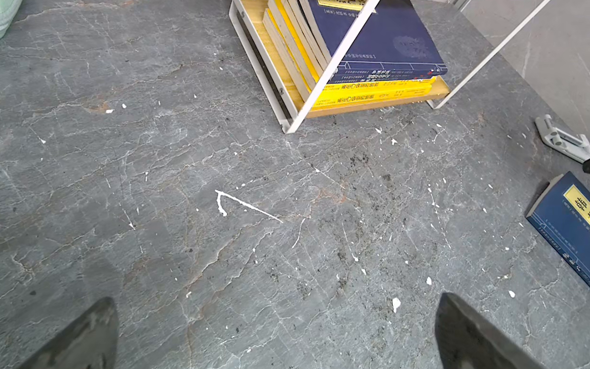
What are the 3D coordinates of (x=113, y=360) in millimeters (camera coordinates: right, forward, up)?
(-55, 101, -48)

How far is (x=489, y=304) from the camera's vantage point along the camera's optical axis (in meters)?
0.364

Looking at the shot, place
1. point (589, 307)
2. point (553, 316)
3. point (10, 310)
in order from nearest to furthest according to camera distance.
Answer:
point (10, 310), point (553, 316), point (589, 307)

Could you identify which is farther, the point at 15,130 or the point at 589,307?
the point at 589,307

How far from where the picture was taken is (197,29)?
0.393 metres

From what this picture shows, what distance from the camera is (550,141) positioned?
60.3 cm

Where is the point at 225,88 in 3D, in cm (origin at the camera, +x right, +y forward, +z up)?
(-8.3, 36.5, 10.8)

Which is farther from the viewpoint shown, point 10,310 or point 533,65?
point 533,65

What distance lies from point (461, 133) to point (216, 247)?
42.4 cm

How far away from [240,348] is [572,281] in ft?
1.397

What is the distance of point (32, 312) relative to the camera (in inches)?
8.39

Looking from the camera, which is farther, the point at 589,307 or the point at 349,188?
the point at 589,307

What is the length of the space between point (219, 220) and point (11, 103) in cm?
20.6

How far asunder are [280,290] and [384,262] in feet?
0.377

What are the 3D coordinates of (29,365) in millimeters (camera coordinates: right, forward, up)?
(-58, 72, -36)

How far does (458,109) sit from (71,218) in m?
0.565

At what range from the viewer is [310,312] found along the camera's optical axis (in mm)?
288

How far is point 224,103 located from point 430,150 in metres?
0.294

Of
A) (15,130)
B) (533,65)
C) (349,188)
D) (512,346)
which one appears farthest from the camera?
(533,65)

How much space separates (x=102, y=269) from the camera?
0.239m

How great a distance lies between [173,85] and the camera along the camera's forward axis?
33.8 centimetres

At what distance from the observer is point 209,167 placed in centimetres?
31.1

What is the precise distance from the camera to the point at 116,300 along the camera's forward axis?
0.235 m
